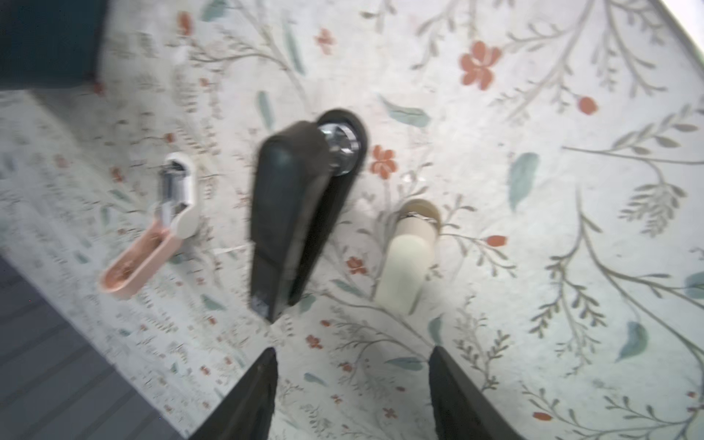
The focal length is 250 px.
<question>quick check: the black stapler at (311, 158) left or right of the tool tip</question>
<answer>left</answer>
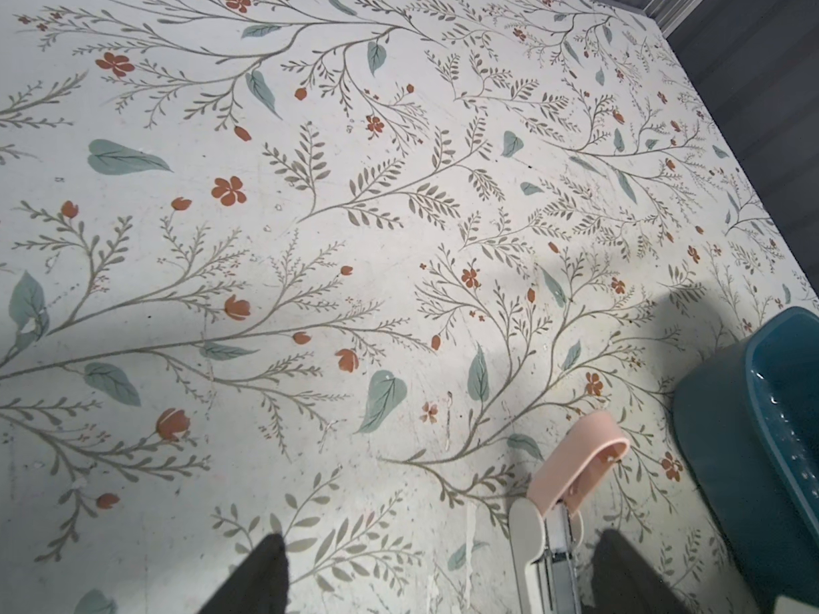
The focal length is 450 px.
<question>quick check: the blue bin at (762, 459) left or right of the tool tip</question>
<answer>right</answer>
